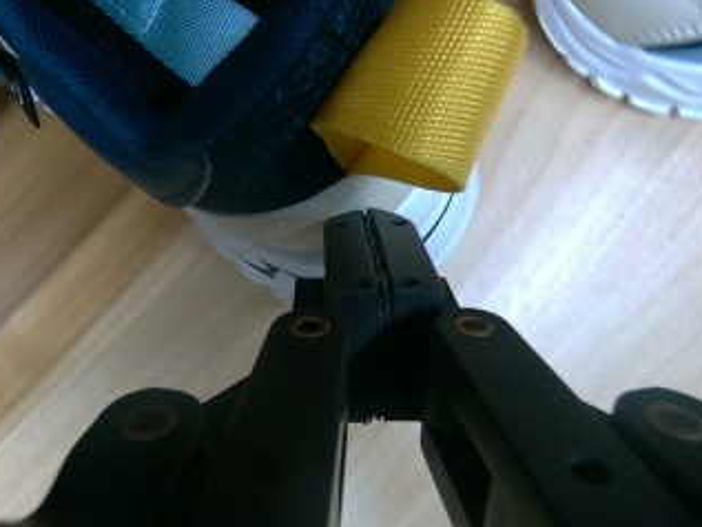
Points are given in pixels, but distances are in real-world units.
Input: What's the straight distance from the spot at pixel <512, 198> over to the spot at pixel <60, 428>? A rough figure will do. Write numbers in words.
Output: Nineteen centimetres
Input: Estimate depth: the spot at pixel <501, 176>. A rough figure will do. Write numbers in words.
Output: Eighteen centimetres
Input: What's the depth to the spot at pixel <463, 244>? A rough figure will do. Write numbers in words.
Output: Eighteen centimetres
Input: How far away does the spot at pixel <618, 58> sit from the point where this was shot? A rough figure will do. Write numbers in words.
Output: Sixteen centimetres
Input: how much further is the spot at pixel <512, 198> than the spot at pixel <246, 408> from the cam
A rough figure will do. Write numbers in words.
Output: Twelve centimetres
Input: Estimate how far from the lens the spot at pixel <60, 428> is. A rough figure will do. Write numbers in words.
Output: Seventeen centimetres
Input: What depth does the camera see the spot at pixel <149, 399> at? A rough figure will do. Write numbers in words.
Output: Six centimetres
